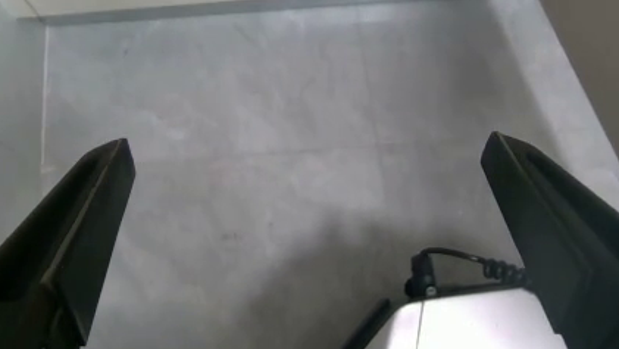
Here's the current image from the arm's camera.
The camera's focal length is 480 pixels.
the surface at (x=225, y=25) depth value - 83.7 centimetres.
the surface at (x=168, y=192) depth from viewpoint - 75.3 centimetres.
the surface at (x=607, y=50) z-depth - 66.6 centimetres.
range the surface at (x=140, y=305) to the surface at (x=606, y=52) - 74.2 centimetres.
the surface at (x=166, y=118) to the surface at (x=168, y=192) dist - 12.4 centimetres.
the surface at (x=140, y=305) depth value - 70.7 centimetres.
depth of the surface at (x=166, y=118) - 78.2 centimetres.
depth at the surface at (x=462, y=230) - 78.4 centimetres.
